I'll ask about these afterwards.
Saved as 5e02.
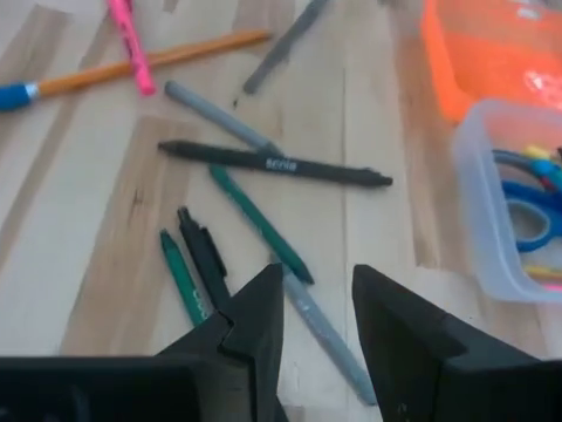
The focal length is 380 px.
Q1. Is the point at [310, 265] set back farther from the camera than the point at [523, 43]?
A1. No.

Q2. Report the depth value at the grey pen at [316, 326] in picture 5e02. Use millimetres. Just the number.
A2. 195

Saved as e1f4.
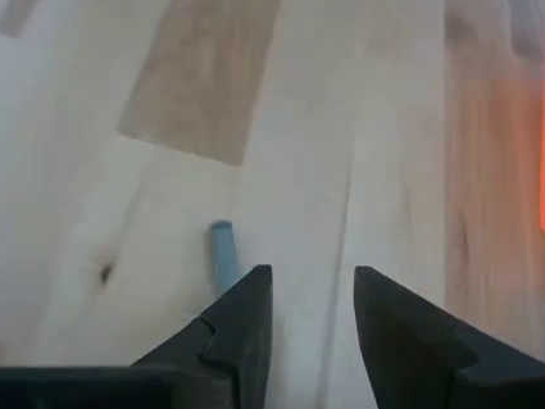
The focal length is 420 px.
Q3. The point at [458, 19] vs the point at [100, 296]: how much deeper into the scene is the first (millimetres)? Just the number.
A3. 100

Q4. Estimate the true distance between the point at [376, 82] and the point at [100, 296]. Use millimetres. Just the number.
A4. 146

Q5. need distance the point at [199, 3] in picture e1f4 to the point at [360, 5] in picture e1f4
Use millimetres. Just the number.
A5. 82

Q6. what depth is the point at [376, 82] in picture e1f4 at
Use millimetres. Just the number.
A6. 192

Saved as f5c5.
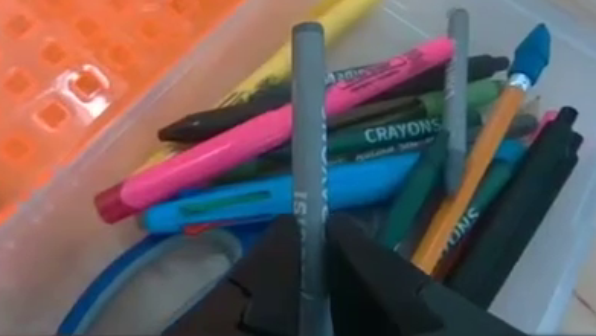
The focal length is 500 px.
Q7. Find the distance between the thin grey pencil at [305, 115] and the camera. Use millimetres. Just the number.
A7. 115

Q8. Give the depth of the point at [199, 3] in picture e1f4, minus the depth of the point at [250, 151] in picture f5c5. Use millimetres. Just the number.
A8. 25

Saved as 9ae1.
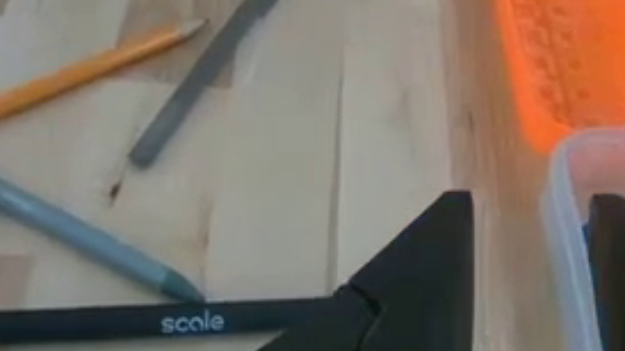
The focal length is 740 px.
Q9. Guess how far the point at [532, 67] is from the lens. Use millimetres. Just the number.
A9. 320

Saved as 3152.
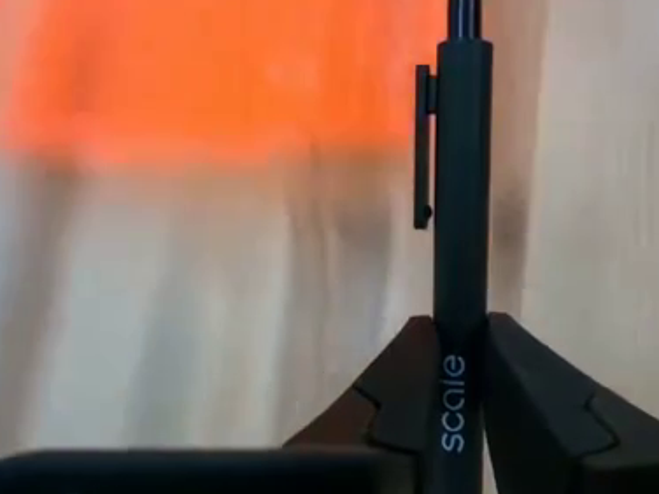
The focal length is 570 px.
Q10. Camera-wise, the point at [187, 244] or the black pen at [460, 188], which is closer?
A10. black pen at [460, 188]

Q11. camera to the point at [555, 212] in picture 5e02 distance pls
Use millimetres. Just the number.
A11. 251

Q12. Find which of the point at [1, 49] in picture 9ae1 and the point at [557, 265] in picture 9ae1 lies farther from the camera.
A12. point at [1, 49] in picture 9ae1

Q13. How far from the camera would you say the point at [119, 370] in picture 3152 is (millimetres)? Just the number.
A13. 225

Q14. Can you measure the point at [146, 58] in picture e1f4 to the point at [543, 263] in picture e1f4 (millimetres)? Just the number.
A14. 187

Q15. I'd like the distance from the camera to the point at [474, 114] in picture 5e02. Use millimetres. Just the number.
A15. 244

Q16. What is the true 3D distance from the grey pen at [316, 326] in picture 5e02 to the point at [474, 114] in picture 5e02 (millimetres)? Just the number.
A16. 169

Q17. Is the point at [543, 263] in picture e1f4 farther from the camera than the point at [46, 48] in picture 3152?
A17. No.

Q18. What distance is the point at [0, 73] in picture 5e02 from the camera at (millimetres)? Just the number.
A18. 227

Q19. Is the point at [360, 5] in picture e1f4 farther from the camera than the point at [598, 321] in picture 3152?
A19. Yes.

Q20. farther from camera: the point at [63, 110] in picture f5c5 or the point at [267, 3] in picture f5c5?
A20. point at [267, 3] in picture f5c5

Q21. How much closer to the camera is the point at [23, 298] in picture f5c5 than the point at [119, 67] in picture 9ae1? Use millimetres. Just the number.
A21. 156

